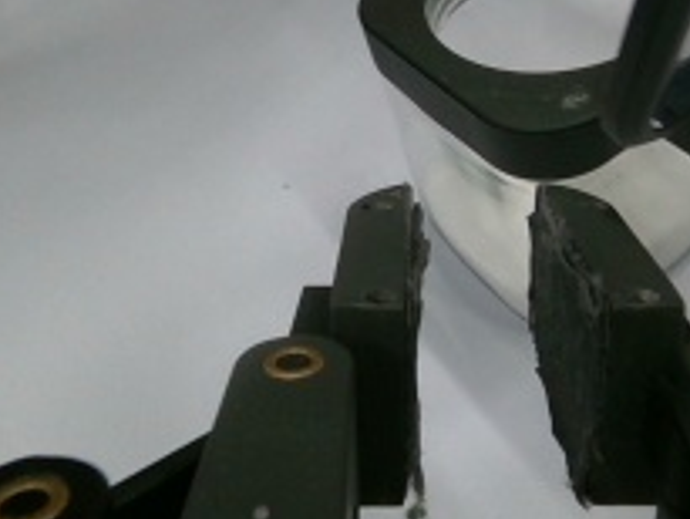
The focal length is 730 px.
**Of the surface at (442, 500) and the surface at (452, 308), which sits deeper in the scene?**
the surface at (452, 308)

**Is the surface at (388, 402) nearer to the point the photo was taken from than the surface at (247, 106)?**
yes

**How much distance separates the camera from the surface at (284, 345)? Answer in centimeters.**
7.6 cm

